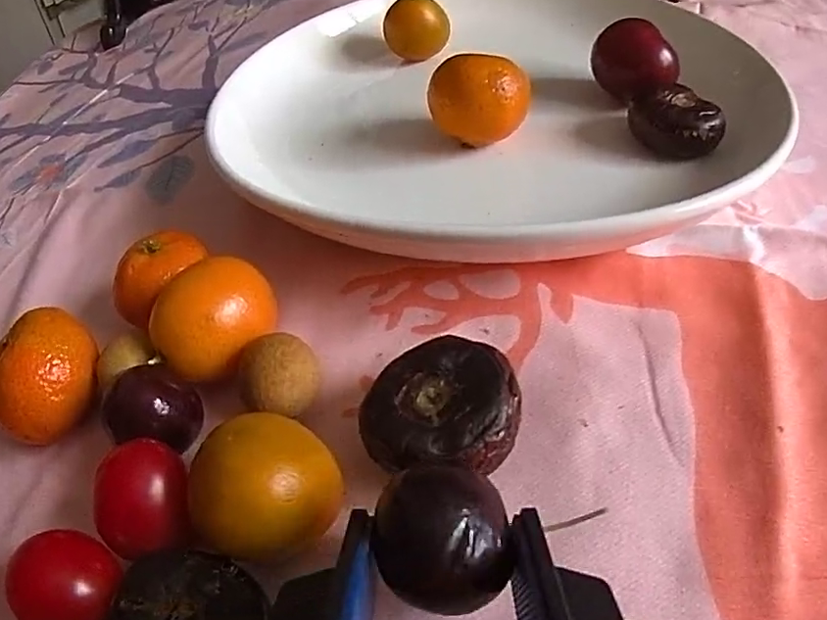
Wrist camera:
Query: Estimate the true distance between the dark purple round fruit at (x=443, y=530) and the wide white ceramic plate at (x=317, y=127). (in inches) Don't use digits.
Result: nine inches
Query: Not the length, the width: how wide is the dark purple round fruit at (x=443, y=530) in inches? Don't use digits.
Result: one inch
